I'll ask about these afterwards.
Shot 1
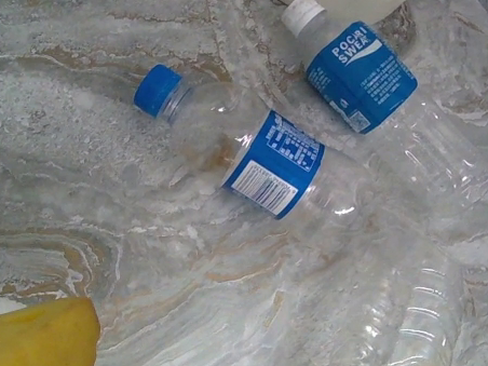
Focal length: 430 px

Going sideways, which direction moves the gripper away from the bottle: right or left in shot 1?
left
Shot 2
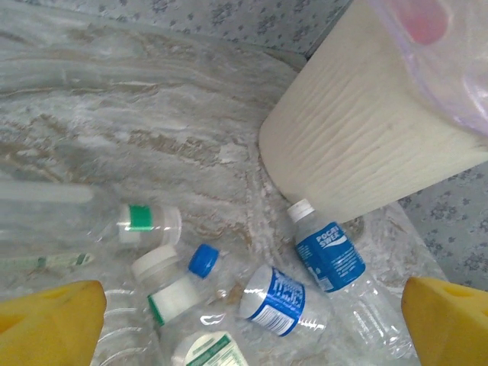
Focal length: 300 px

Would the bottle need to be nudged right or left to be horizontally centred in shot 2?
right
